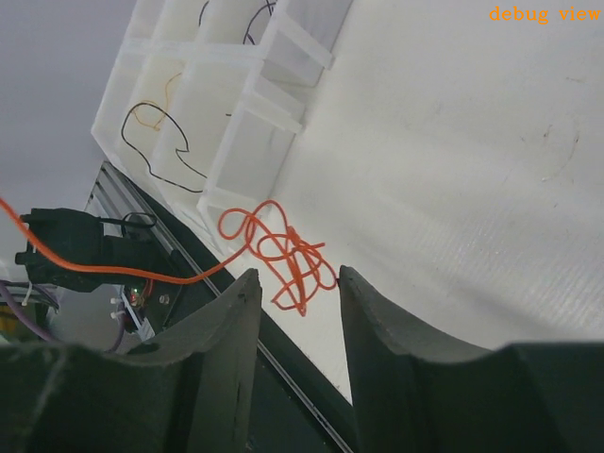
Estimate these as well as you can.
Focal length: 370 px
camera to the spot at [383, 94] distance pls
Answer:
0.315 metres
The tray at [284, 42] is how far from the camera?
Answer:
0.320 metres
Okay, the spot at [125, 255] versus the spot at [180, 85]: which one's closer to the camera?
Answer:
The spot at [180, 85]
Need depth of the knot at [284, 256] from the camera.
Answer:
0.349 metres
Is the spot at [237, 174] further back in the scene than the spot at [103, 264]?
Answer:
Nope
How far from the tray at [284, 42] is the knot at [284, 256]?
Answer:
0.190 metres
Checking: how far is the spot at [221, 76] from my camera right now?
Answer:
0.370 metres
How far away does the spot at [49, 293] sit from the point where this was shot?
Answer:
0.727 metres
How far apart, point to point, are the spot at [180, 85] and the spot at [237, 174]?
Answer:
0.136 metres
